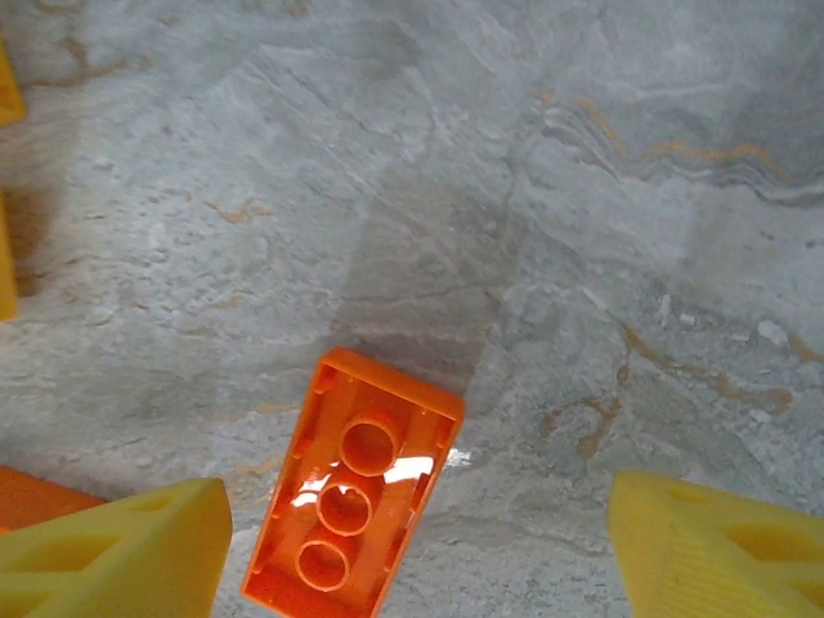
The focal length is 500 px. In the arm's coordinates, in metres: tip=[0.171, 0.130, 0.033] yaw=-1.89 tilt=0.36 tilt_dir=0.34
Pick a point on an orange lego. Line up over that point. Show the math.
Orange lego: at (354, 489)
Spot straight below the gripper: (436, 459)
Offset right in the picture ~ -0.018 m
Offset up in the picture ~ -0.007 m
Picture right, in the arm's axes = (cos(yaw), sin(yaw)) = (cos(-1.89), sin(-1.89)) = (-0.314, -0.949)
Picture up, in the arm's axes = (-sin(yaw), cos(yaw)) = (0.949, -0.314)
Move = offset right * picture right + offset up * picture up = -0.018 * (-0.314, -0.949) + (-0.007) * (0.949, -0.314) = (-0.001, 0.019) m
Target = tip + move = (0.171, 0.130) + (-0.001, 0.019) = (0.170, 0.149) m
Length of the move = sqrt((-0.001)**2 + 0.019**2) = 0.019 m
Lined up before moving (within 0.02 m)? 0.019 < 0.02, so yes
